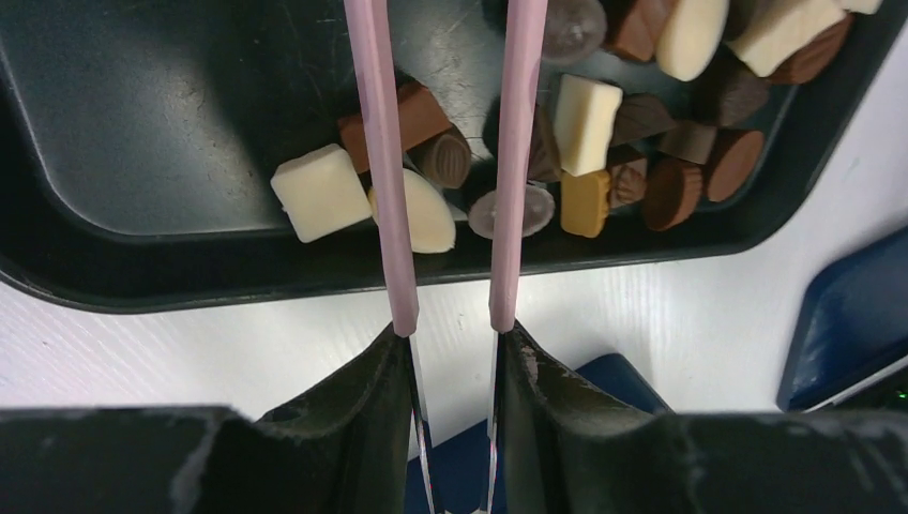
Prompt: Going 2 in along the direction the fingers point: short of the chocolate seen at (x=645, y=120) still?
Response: yes

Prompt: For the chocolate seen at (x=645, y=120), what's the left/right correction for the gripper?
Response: 7.5 cm to the right

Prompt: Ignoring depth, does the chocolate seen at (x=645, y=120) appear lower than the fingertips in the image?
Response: no

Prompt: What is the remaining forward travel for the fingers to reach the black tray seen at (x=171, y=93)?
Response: around 5.0 cm

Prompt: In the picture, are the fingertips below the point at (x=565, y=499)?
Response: no

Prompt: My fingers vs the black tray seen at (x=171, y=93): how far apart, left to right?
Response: 8.7 cm to the left

